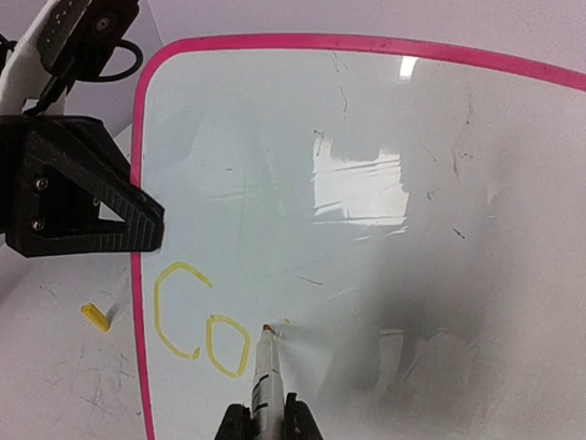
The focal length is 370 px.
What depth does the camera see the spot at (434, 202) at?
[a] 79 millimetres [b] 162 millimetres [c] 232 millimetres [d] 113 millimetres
[d]
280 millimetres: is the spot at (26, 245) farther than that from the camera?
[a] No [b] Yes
[a]
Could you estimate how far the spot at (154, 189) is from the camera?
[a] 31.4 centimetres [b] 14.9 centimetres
[b]
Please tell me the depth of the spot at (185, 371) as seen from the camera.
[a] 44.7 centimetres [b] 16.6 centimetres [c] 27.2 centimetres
[b]
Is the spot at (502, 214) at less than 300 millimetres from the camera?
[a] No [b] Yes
[b]
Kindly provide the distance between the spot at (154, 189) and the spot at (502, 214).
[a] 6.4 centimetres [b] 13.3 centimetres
[b]
